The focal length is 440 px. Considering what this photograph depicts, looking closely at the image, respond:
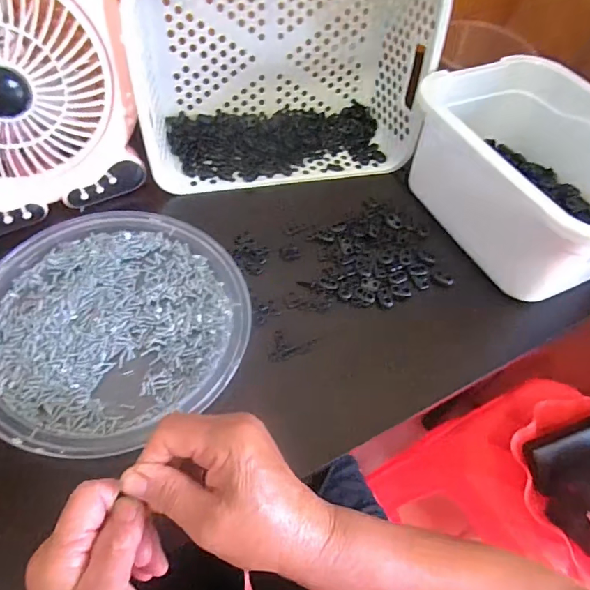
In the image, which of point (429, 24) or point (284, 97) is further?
point (284, 97)

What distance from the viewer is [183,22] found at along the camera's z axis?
48.1 centimetres

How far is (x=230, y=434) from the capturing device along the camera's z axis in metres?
0.255

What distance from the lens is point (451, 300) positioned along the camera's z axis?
45.1cm

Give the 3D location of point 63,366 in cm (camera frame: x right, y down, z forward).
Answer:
(-19.4, 6.0, 36.6)

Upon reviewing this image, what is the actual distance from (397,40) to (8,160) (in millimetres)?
441

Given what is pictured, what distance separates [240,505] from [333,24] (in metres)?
0.523

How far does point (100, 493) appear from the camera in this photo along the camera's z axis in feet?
0.838

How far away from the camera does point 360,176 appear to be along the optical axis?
544 mm

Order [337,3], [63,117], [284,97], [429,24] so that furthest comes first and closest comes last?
[284,97]
[337,3]
[429,24]
[63,117]

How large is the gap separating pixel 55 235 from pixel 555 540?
684 millimetres

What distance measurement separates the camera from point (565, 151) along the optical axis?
0.511m

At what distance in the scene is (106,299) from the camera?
1.337 ft

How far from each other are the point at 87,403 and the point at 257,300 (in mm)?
170

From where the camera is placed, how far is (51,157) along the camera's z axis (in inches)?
17.31

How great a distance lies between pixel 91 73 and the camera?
0.405 metres

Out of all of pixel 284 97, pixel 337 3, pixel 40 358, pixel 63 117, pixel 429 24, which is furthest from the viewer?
pixel 284 97

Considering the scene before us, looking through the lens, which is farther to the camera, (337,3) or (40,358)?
(337,3)

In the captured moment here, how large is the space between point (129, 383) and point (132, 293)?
8.9cm

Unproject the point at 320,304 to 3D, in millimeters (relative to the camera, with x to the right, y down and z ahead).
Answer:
(24, 9, 432)

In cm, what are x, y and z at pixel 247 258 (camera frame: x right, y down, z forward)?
(-4.9, -3.8, 45.6)

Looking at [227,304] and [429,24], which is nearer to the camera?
[227,304]

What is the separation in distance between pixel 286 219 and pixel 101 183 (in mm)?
203
